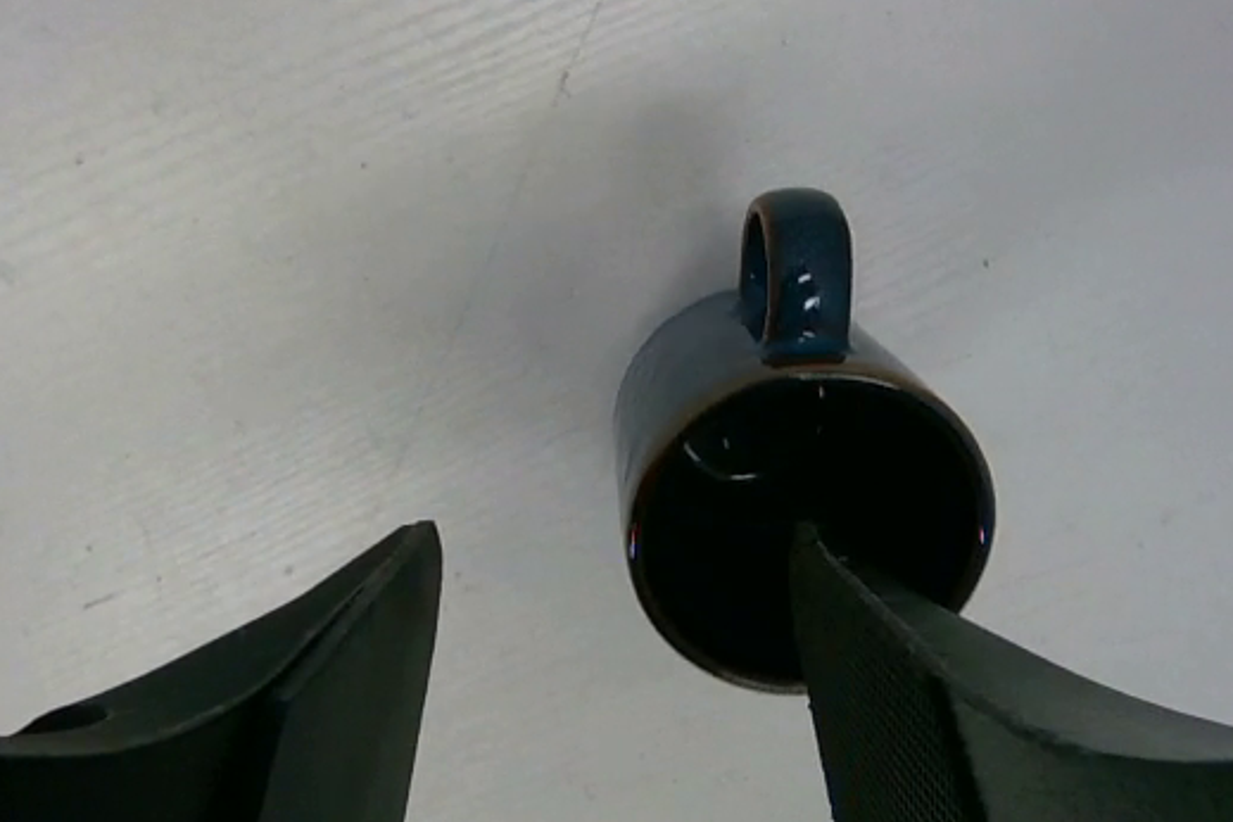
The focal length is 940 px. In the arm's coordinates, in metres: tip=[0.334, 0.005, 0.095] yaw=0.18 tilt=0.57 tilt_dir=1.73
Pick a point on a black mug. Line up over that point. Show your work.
Black mug: at (732, 381)
Where the gripper would land: (607, 400)
Gap right in the picture: about 0.020 m
Gap up in the picture: about 0.020 m
Picture right, in the arm's axes = (cos(yaw), sin(yaw)) = (cos(0.18), sin(0.18)) = (0.984, 0.179)
Picture up, in the arm's axes = (-sin(yaw), cos(yaw)) = (-0.179, 0.984)
Move = gap right * picture right + gap up * picture up = 0.020 * (0.984, 0.179) + 0.020 * (-0.179, 0.984) = (0.016, 0.023) m
Target = tip + move = (0.334, 0.005) + (0.016, 0.023) = (0.350, 0.028) m
Distance to move = sqrt(0.016^2 + 0.023^2) = 0.028 m
Lined up to begin with (within 0.02 m)? 0.028 >= 0.02, so no
